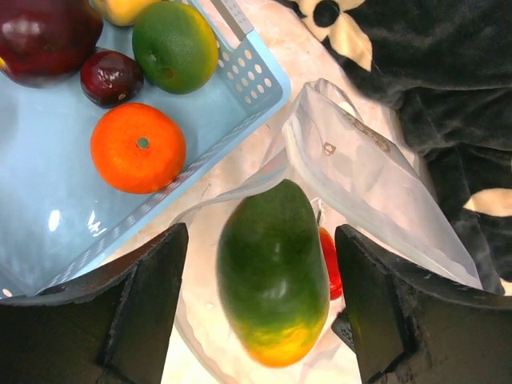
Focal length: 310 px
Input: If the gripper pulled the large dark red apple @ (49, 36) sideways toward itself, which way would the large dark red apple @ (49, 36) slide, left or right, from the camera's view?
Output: right
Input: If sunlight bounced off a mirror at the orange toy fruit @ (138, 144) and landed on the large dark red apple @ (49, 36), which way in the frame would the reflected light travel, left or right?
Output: left
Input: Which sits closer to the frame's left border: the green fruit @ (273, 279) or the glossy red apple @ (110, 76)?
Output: the glossy red apple
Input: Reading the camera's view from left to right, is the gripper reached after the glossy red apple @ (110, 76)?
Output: yes
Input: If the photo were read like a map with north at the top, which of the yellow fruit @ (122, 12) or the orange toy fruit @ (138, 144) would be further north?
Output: the yellow fruit
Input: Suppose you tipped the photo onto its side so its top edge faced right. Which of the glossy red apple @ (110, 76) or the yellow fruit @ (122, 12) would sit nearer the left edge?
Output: the glossy red apple
